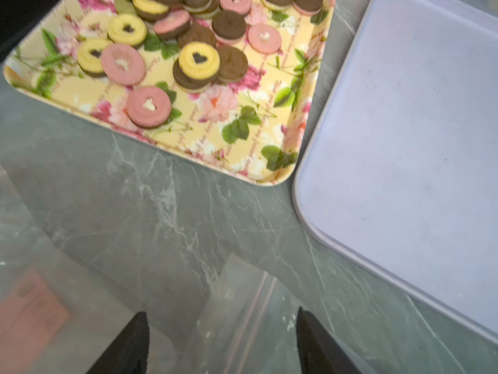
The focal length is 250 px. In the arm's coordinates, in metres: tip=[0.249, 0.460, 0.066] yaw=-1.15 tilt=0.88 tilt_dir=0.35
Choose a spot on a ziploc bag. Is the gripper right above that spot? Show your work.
Ziploc bag: at (239, 369)
Spot straight below the gripper: (216, 316)
Gap right in the picture ≈ 0.014 m
Gap up in the picture ≈ -0.024 m
Picture right, in the arm's axes = (cos(yaw), sin(yaw)) = (cos(-1.15), sin(-1.15)) = (0.408, -0.913)
Picture up, in the arm's axes = (-sin(yaw), cos(yaw)) = (0.913, 0.408)
Move = gap right * picture right + gap up * picture up = 0.014 * (0.408, -0.913) + (-0.024) * (0.913, 0.408) = (-0.016, -0.023) m
Goal = tip + move = (0.249, 0.460) + (-0.016, -0.023) = (0.233, 0.437) m
Length of the move = sqrt((-0.016)^2 + (-0.023)^2) = 0.028 m
Lined up (within 0.02 m)? 0.028 >= 0.02, so no
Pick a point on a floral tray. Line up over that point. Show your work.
Floral tray: at (234, 128)
Spot straight below the gripper: (216, 316)
Gap right in the picture ≈ 0.012 m
Gap up in the picture ≈ 0.120 m
Picture right, in the arm's axes = (cos(yaw), sin(yaw)) = (cos(-1.15), sin(-1.15)) = (0.408, -0.913)
Picture up, in the arm's axes = (-sin(yaw), cos(yaw)) = (0.913, 0.408)
Move = gap right * picture right + gap up * picture up = 0.012 * (0.408, -0.913) + 0.120 * (0.913, 0.408) = (0.114, 0.038) m
Goal = tip + move = (0.249, 0.460) + (0.114, 0.038) = (0.363, 0.498) m
Length of the move = sqrt(0.114^2 + 0.038^2) = 0.120 m
Lined up already (within 0.02 m)? 0.120 >= 0.02, so no
